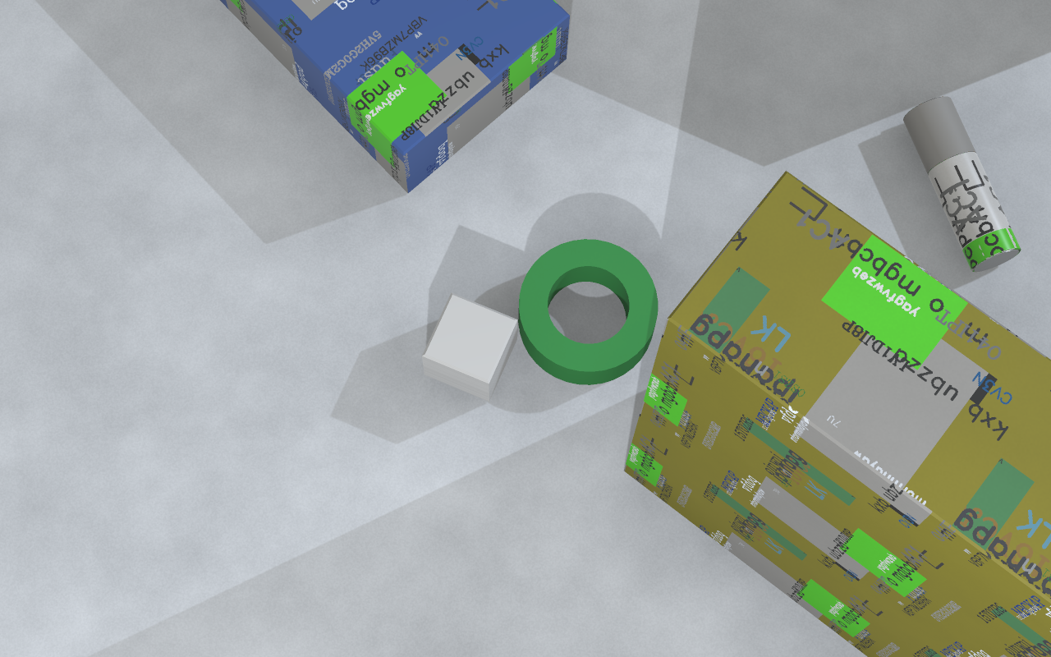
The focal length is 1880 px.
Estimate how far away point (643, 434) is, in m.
0.67
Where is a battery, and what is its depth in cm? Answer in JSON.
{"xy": [961, 184], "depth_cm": 75.1}
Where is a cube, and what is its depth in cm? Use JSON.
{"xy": [470, 346], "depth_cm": 72.0}
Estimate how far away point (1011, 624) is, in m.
0.56
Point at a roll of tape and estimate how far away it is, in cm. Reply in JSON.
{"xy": [603, 272], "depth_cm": 74.3}
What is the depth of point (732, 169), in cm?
77.3
